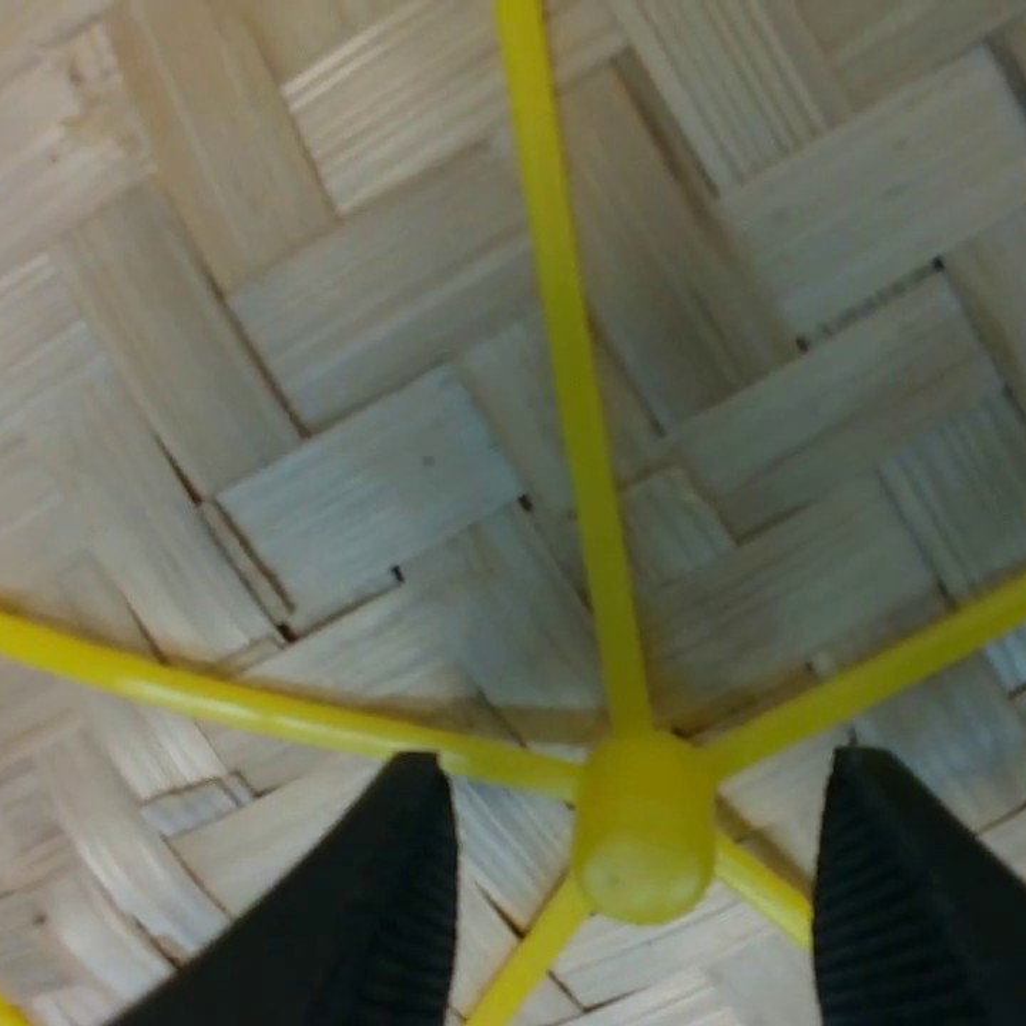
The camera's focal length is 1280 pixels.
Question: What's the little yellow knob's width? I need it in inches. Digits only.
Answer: 0.5

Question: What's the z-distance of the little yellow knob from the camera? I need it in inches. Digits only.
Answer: 4.9

